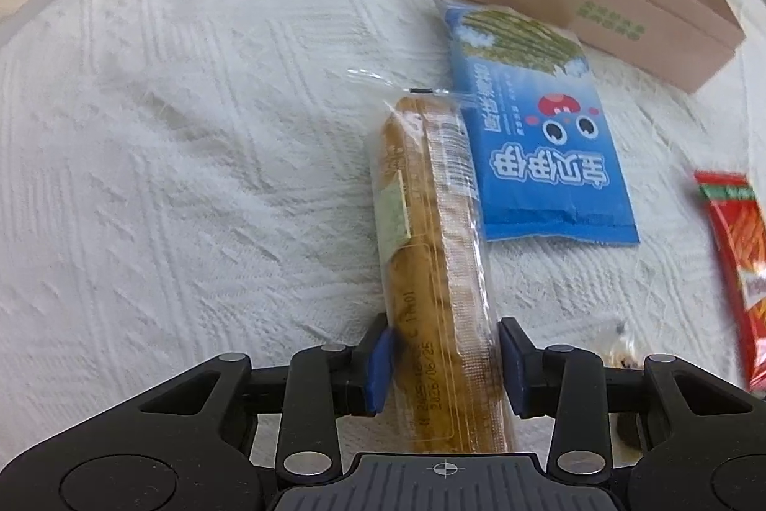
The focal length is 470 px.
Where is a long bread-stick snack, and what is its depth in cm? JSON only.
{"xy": [447, 374], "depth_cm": 12.8}
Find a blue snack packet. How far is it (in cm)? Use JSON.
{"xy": [540, 138], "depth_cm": 21.3}
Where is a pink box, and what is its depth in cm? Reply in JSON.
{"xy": [675, 26], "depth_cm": 26.3}
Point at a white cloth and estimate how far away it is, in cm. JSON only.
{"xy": [157, 172], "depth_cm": 15.8}
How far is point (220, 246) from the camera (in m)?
0.157
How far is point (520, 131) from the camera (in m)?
0.209
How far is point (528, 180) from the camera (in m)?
0.199
